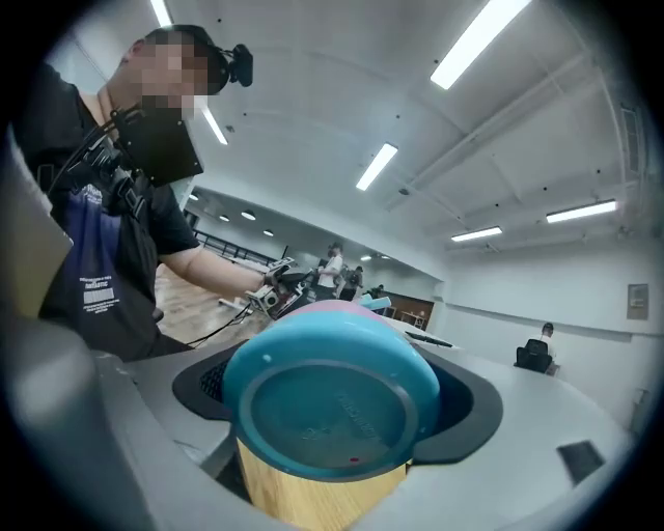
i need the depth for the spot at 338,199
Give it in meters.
approximately 5.81 m
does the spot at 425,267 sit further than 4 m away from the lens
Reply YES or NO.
YES
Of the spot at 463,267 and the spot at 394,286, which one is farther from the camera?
the spot at 394,286
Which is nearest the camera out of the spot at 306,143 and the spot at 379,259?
the spot at 306,143
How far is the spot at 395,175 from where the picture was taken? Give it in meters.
approximately 4.29 m
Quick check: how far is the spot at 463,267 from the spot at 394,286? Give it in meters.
approximately 3.67 m
